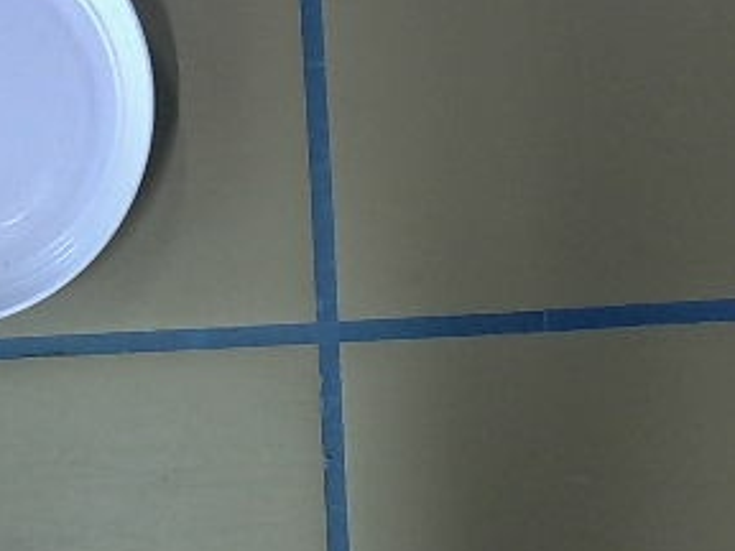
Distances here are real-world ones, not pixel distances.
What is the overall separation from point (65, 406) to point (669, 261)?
28.4 cm

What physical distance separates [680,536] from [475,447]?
0.329ft

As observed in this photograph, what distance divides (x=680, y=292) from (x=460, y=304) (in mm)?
98

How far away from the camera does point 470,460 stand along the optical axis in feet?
1.78

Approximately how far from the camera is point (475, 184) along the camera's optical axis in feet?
1.76

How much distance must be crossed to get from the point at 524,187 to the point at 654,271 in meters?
0.07

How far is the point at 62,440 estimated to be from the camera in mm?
541

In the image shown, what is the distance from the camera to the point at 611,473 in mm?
542

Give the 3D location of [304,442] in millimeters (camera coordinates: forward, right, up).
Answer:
(541, -29, -77)

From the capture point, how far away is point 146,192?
0.54 metres

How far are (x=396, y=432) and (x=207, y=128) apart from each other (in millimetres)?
164

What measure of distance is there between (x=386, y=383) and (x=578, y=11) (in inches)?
7.40

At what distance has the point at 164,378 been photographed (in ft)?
1.77

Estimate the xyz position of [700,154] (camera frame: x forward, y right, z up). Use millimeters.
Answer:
(538, 148, 54)

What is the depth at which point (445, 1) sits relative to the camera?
0.54 m

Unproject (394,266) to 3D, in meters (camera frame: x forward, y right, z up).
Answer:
(0.539, 0.012, 0.004)

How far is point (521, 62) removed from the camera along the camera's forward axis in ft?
1.76

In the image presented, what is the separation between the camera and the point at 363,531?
0.54 metres
